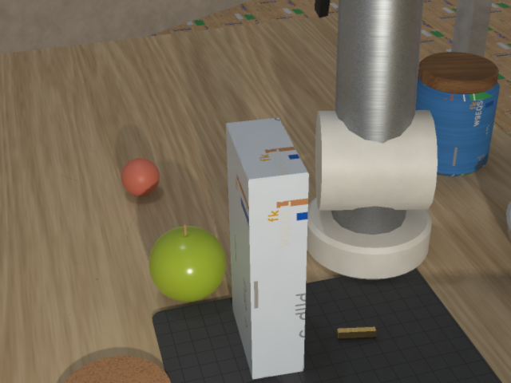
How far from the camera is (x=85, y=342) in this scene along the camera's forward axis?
635 millimetres

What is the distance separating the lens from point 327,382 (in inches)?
23.26

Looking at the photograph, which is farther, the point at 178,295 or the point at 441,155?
the point at 441,155

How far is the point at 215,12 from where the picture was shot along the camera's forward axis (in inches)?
148.32

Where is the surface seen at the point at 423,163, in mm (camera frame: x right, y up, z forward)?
(140, 24, 648)

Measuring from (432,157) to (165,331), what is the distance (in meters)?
0.27

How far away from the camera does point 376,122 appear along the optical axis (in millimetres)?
644

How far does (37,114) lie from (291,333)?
0.56 metres

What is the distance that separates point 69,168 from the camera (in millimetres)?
876

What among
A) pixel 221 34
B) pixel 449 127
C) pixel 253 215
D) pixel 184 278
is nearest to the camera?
pixel 253 215

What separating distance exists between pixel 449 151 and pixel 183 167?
0.29 metres

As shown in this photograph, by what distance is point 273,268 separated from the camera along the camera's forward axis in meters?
0.54

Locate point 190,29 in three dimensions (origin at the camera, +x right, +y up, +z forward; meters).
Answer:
(-0.300, 0.748, 3.579)

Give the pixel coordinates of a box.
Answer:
(267, 244)

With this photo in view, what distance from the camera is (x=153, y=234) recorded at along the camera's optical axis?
0.76 m

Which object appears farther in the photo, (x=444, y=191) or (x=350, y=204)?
(x=444, y=191)

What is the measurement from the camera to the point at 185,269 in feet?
2.09

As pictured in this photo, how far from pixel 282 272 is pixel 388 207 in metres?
0.17
